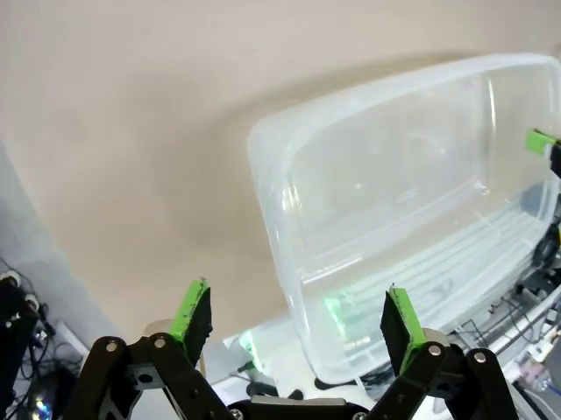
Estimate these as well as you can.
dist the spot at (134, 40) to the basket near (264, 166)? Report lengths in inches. I get 5.9 in.
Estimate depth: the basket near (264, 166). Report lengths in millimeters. It's roughly 264 mm from the lens.
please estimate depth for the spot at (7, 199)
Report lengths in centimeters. Looks like 95.4 cm.
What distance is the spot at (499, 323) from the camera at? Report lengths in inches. About 29.1 in from the camera.
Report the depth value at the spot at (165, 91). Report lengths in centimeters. About 22.4 cm.
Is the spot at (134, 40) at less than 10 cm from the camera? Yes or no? no
